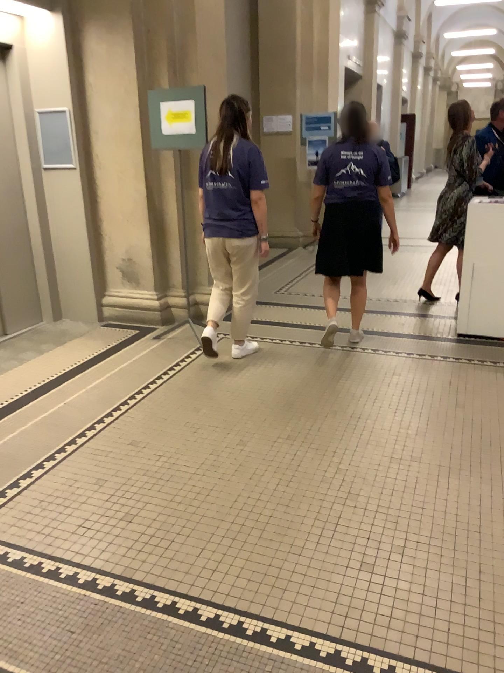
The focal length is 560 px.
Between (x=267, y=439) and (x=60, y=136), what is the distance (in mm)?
3151

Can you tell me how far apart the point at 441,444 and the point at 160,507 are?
4.63 feet

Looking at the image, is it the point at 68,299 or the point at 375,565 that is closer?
the point at 375,565

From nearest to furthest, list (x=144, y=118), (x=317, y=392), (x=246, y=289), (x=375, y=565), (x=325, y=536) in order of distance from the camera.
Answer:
(x=375, y=565) → (x=325, y=536) → (x=317, y=392) → (x=246, y=289) → (x=144, y=118)

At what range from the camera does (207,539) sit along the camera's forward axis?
85.1 inches

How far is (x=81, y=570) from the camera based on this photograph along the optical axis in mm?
2018

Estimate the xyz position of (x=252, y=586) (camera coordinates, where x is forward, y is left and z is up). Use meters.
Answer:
(1.92, 0.00, -0.88)

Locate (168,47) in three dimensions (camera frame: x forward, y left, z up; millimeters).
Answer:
(4293, 635, 2156)

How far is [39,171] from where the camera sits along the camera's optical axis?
4590 millimetres

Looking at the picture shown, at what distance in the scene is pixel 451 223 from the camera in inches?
189

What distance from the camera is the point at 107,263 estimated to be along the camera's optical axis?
4844mm

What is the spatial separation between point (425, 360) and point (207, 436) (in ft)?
5.79

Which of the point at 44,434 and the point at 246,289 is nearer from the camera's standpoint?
the point at 44,434

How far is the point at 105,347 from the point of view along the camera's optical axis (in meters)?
4.28

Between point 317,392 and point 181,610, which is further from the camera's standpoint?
point 317,392

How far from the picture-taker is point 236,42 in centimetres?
499

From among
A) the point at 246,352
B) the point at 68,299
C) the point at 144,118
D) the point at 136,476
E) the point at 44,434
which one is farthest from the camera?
the point at 68,299

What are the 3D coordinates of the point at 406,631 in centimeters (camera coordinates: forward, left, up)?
(173, -48, -93)

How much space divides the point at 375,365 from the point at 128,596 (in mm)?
2388

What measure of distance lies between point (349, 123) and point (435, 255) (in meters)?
1.60

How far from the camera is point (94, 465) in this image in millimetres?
2680

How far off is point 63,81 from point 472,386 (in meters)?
3.79

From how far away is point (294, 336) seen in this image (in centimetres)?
441
